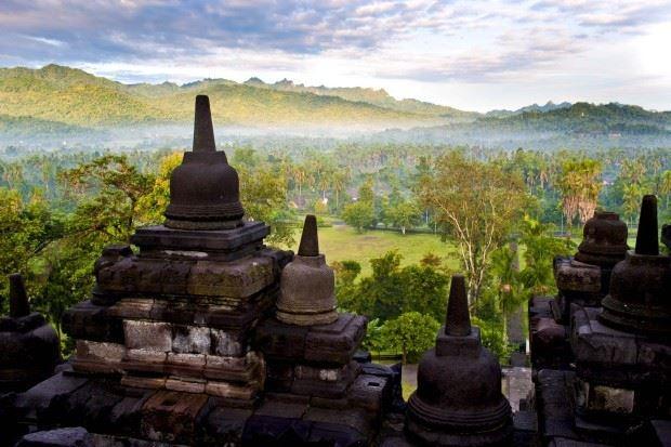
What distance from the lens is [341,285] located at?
101 ft

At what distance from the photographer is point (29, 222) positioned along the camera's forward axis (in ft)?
57.0

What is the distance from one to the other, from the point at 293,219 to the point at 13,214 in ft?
169

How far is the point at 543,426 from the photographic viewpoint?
12.8 feet

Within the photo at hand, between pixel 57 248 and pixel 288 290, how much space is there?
16649 mm

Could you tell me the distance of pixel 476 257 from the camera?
31922mm

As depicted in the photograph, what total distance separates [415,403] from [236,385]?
1.44 metres

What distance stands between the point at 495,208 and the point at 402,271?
5953 millimetres

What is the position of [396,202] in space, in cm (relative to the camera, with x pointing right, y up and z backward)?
(849, 285, -7612)

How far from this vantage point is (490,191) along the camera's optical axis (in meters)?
28.1

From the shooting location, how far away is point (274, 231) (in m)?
33.8

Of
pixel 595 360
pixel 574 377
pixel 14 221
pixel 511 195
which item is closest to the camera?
pixel 595 360

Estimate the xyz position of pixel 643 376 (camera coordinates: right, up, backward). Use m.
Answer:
(2.01, -1.00, -3.58)

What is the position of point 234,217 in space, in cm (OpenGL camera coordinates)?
(-90, 6, -488)

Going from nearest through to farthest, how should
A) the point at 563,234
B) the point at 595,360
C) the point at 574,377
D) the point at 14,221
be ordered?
the point at 595,360
the point at 574,377
the point at 14,221
the point at 563,234

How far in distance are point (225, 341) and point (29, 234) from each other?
15.2 metres

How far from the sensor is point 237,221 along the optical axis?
4969mm

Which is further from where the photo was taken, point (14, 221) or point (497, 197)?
point (497, 197)

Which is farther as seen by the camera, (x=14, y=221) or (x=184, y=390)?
(x=14, y=221)

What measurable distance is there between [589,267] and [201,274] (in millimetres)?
3710

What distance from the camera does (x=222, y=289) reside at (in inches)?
172

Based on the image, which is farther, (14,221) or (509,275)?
(509,275)

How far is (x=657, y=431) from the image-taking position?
3066 mm
